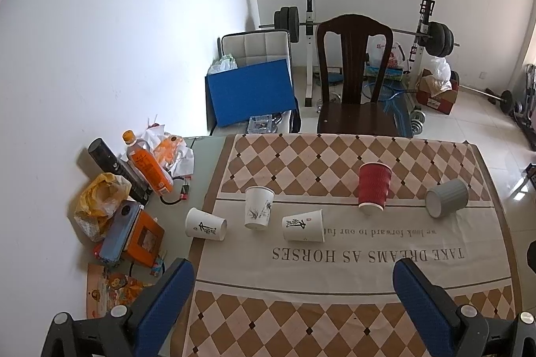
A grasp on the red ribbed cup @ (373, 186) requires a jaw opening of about 79 millimetres.
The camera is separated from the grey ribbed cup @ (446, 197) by 504 millimetres.
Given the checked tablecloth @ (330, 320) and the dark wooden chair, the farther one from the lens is the dark wooden chair.
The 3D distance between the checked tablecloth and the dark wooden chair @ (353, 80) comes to 1217 millimetres.
